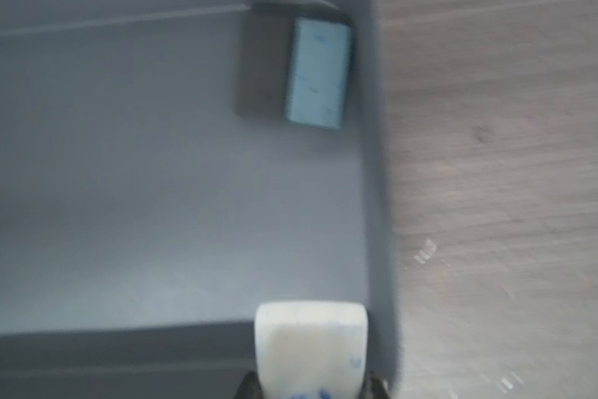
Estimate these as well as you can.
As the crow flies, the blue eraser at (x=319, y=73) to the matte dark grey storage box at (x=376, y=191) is 5.8 centimeters.
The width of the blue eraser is 2.7 centimeters.
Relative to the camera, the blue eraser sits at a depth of 17.9 centimeters.
